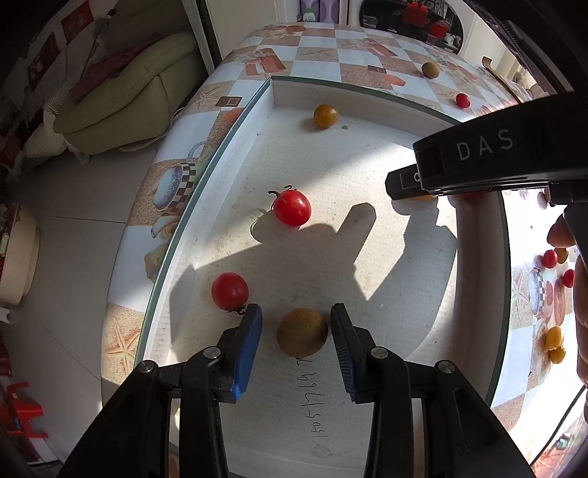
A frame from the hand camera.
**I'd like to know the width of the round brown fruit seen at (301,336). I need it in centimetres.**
About 2.6 centimetres, judging by the image.

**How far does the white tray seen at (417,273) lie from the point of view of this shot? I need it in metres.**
0.135 metres or so.

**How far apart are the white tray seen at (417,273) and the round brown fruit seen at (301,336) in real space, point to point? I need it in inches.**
Around 3.5 inches, point to point.

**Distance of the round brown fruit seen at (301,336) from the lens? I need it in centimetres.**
Somewhere near 10.3 centimetres.

